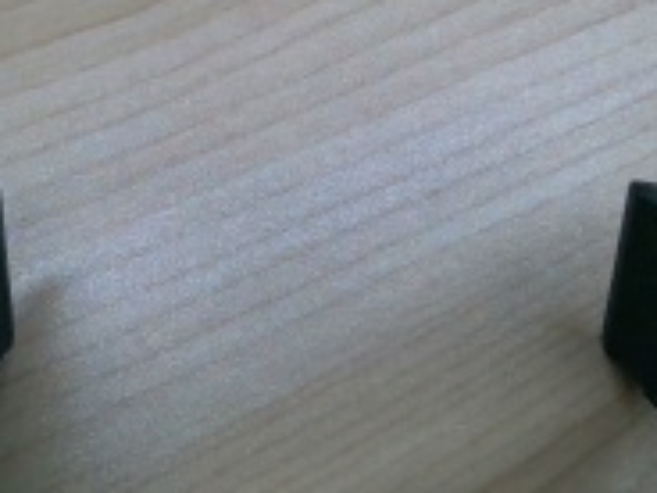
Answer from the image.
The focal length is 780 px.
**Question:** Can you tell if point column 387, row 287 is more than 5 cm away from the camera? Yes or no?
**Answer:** yes

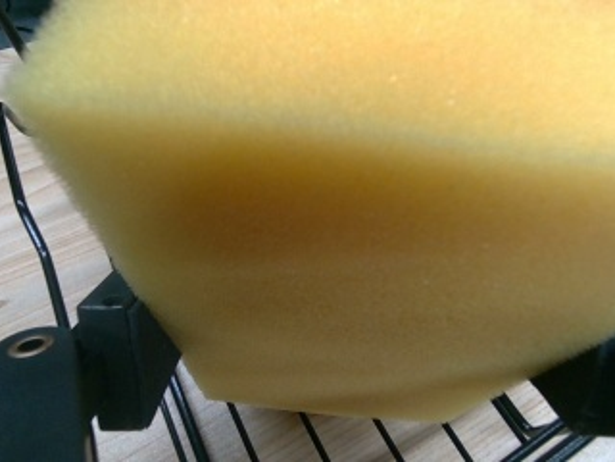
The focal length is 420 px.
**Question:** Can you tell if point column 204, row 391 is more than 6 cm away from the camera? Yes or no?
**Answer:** yes

